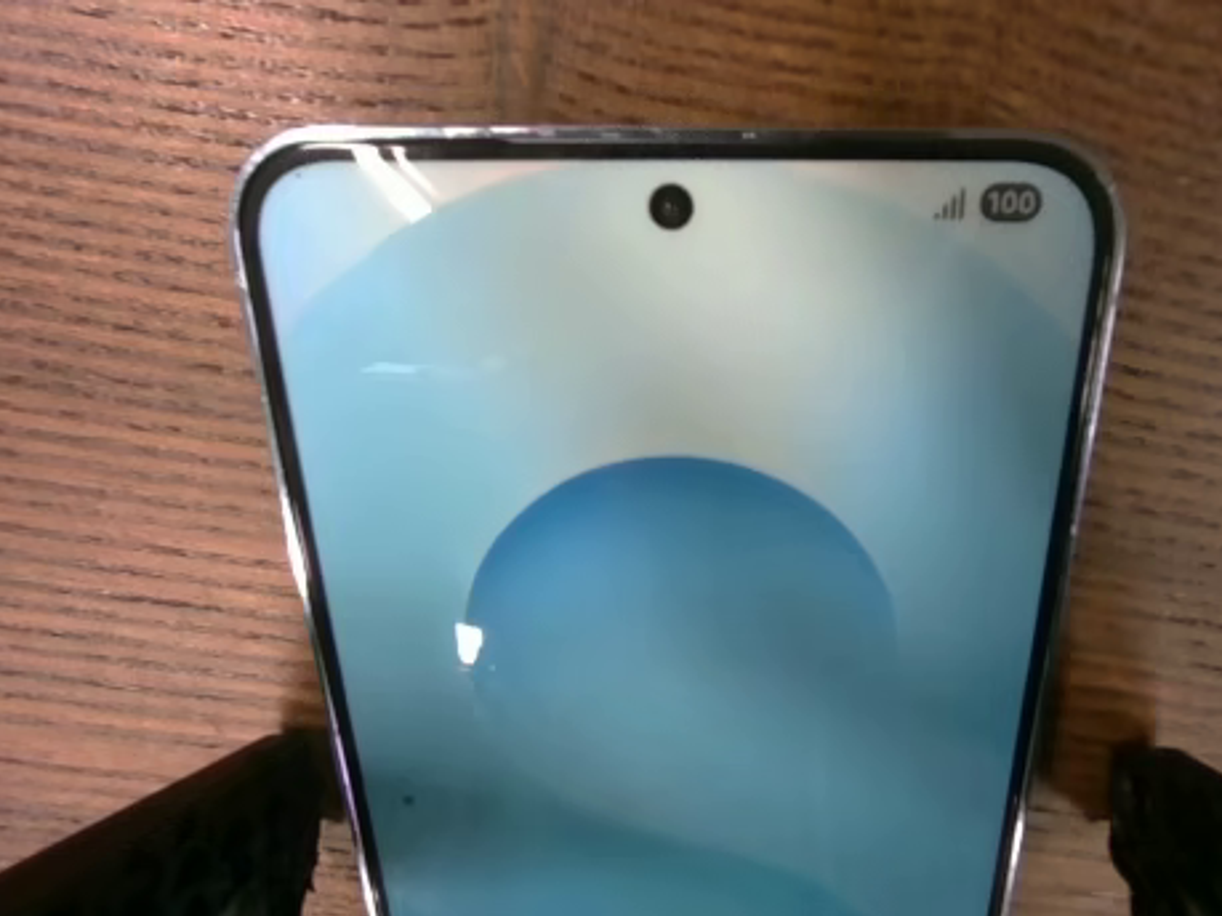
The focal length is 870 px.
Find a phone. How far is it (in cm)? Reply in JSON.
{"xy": [685, 368], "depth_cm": 7.3}
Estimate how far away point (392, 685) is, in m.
0.085
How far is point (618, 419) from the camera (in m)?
0.074
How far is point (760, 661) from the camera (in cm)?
8.4
